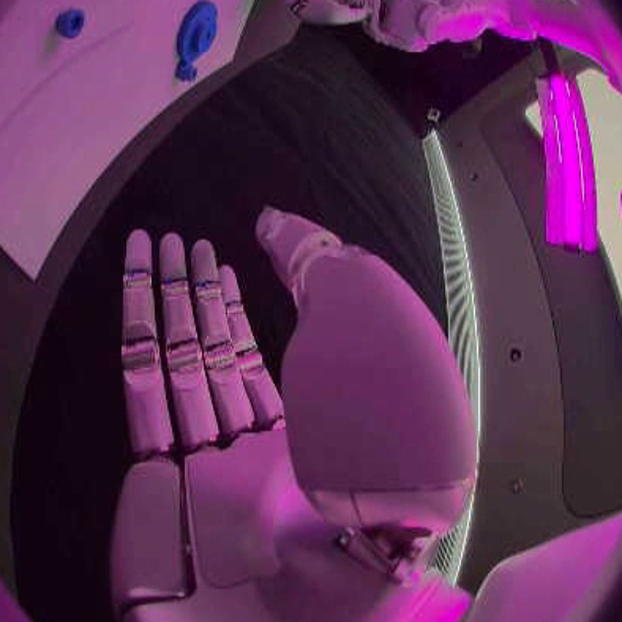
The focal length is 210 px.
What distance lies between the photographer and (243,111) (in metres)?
0.742

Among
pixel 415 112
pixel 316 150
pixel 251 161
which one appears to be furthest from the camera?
pixel 415 112

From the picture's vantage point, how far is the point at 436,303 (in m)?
1.363

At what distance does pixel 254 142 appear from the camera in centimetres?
74.9

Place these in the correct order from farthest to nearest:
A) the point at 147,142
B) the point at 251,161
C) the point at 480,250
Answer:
the point at 480,250, the point at 251,161, the point at 147,142

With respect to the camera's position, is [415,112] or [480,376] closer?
[480,376]

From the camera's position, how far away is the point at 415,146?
1947mm

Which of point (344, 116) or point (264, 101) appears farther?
point (344, 116)

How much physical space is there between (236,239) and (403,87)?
2708mm

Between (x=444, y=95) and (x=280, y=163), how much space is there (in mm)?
2493

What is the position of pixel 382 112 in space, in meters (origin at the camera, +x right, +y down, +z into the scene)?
(0.720, -1.505, 1.648)

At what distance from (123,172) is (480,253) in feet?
6.433

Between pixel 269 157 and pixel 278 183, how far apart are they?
11.1cm

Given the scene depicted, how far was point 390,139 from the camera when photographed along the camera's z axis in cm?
155.9

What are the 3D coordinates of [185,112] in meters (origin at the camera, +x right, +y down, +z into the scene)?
(-0.187, -0.244, 0.234)

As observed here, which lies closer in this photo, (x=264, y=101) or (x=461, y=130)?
(x=264, y=101)

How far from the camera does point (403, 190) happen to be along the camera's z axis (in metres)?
1.430

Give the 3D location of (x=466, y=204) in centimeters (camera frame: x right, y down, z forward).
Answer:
(140.7, -74.5, 154.4)

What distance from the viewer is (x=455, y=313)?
1.387 metres

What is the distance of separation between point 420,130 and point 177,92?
304.2 centimetres

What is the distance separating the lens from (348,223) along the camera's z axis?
98.8cm

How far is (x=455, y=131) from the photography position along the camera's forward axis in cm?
177.8

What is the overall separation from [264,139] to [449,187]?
1866mm
